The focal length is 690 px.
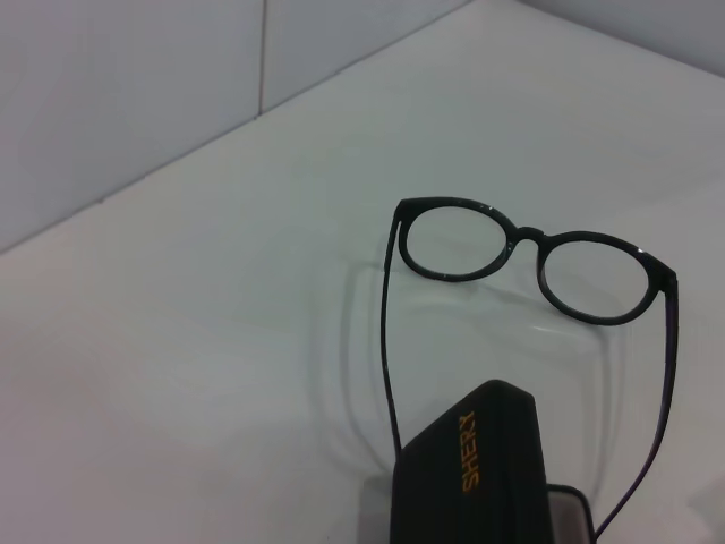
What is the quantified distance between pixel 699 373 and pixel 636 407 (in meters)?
0.049

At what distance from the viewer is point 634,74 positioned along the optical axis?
0.610m

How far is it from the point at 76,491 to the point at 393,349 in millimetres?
153

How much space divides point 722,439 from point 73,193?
34.6cm

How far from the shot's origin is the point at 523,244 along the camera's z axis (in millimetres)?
412

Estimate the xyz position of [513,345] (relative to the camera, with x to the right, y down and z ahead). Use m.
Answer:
(0.082, 0.036, 0.355)

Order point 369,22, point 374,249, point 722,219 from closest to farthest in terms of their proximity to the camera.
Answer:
1. point 374,249
2. point 722,219
3. point 369,22

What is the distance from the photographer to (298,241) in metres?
0.390

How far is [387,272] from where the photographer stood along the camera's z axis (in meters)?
0.380

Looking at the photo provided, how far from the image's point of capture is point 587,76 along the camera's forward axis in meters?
0.594

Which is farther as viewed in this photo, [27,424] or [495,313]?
[495,313]

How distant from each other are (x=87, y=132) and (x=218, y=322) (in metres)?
0.120

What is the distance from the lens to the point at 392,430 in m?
0.308

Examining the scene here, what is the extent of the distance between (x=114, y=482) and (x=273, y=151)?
24.3 cm

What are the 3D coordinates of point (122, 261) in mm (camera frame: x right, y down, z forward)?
(-121, -7, 361)

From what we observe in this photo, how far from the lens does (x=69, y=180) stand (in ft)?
1.187

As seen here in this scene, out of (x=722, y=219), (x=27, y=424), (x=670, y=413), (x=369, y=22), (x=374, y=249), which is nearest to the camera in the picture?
(x=27, y=424)

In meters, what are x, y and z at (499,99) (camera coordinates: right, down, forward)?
(0.112, -0.138, 0.542)

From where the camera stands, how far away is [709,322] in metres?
0.388

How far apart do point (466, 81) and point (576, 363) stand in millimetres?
287

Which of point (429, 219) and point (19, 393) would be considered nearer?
point (19, 393)

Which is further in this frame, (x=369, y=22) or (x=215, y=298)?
(x=369, y=22)

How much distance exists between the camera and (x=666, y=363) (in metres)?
0.360
